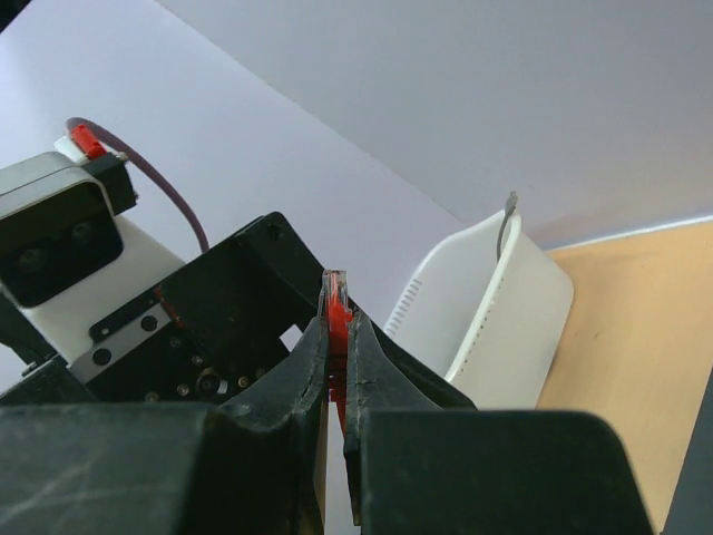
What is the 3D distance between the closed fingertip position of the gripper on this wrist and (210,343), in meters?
0.067

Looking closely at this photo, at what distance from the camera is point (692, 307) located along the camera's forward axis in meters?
0.448

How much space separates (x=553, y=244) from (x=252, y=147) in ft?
1.763

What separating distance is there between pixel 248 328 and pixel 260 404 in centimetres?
11.9

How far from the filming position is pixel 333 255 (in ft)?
2.562

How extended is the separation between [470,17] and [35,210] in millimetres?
431

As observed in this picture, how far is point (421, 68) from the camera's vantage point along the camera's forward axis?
539mm

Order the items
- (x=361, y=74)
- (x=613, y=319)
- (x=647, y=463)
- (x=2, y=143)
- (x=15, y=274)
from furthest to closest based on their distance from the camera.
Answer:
1. (x=2, y=143)
2. (x=361, y=74)
3. (x=613, y=319)
4. (x=647, y=463)
5. (x=15, y=274)

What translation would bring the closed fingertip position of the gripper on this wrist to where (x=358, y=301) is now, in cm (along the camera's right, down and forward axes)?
(0.4, 3.5, 63.2)

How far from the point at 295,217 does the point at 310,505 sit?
724mm

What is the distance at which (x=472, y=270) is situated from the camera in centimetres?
77.2

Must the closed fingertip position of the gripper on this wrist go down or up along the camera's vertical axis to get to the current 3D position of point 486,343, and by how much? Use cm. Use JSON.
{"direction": "down", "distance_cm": 6.5}

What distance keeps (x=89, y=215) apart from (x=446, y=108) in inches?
19.87

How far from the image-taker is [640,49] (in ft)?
1.235

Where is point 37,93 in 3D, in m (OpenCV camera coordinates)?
(-0.512, -0.283, 0.693)

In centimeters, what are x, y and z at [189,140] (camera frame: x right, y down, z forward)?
(-28.5, -21.9, 73.9)

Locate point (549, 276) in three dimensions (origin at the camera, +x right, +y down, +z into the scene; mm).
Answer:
(251, 8, 575)

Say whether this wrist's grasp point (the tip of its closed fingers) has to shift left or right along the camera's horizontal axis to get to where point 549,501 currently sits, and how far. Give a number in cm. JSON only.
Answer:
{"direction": "right", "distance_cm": 1.8}

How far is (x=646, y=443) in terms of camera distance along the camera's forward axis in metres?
0.405

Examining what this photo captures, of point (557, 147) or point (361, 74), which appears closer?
point (557, 147)

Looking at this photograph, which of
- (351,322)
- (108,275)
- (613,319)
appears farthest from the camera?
(613,319)

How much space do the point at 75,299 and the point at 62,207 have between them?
0.128ft

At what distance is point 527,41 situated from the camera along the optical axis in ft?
1.397

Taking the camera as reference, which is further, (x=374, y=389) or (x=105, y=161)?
(x=105, y=161)

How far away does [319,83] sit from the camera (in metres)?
0.684

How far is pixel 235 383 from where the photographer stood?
0.185 m

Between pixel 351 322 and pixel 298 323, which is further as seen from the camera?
pixel 298 323
